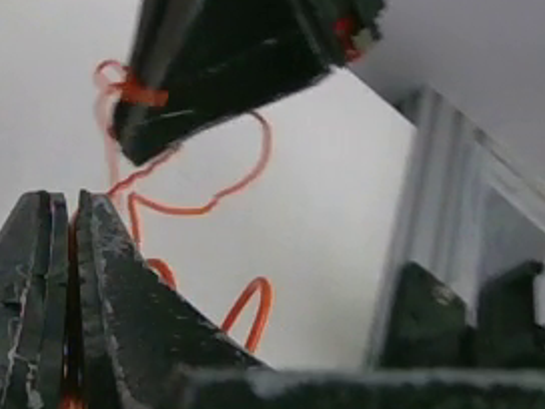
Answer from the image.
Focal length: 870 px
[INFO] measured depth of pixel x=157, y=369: 0.08 meters.
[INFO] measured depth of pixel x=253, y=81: 0.32 meters.
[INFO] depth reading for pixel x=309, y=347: 0.64 meters.
